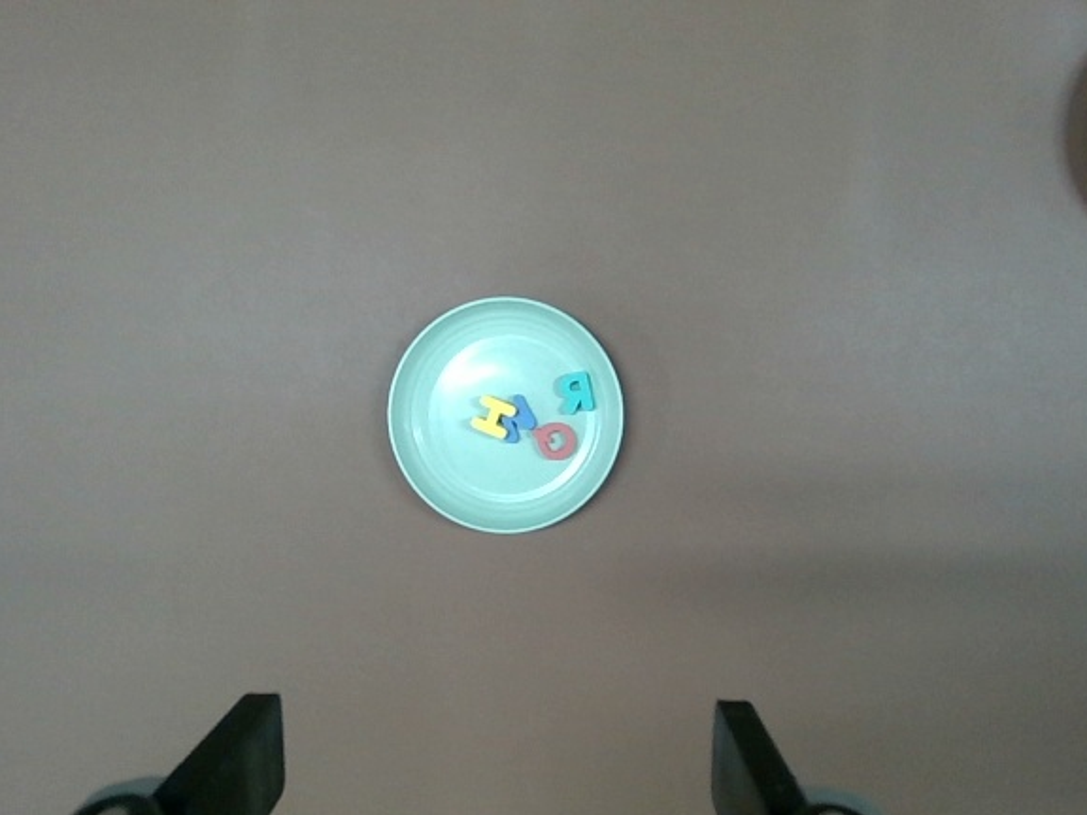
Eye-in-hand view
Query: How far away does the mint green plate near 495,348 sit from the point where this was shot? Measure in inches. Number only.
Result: 24.9
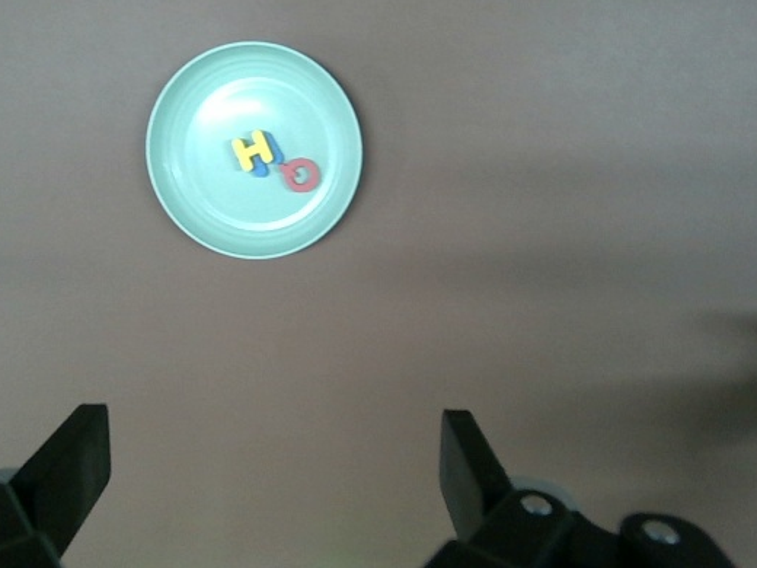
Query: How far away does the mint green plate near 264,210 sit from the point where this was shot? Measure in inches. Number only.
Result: 21.6
